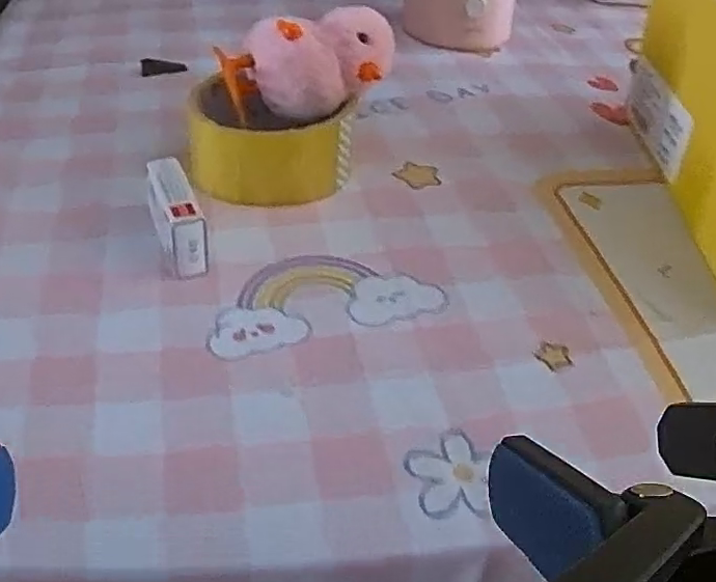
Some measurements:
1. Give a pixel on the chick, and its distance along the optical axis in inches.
(320, 58), 14.1in
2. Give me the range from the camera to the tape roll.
14.5in
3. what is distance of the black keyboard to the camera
I can't find the black keyboard in this picture.
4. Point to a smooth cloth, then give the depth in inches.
(65, 375), 11.3in
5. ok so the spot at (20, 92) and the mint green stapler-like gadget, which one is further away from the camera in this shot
I can't see the mint green stapler-like gadget here.
